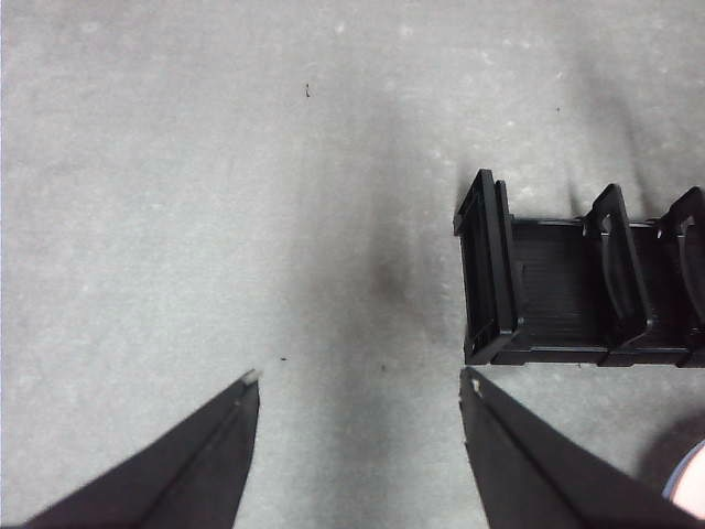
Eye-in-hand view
Prompt: How much distance separates the camera from pixel (412, 373)? Tell me briefly.
Response: I'd estimate 14.4 in.

Prompt: Which is the more distant of pixel (187, 50) and pixel (25, 483)? Tell me briefly.
Response: Pixel (187, 50) is further away.

Prompt: Estimate the camera's range to pixel (370, 219). Tell me briefly.
Response: Estimated at 16.4 in.

Prompt: Pixel (472, 389) and pixel (678, 390): how much farther off is the second one? Tell me briefly.
Response: by 10.4 in

Prompt: In this picture, how far from the camera is pixel (359, 381)? Tell me briefly.
Response: Maybe 14.2 in.

Prompt: Using depth, how far is pixel (678, 390) from pixel (359, 381)? Tell me briefly.
Response: Straight line: 9.3 in.

